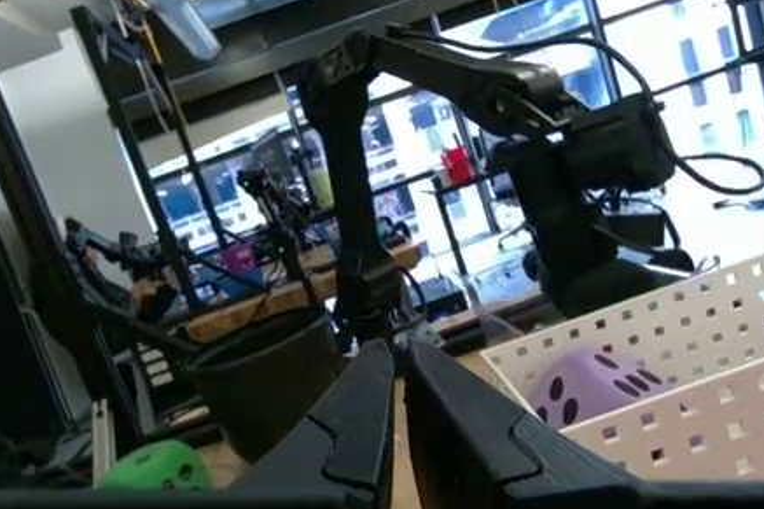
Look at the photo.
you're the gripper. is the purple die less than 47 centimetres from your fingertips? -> Yes.
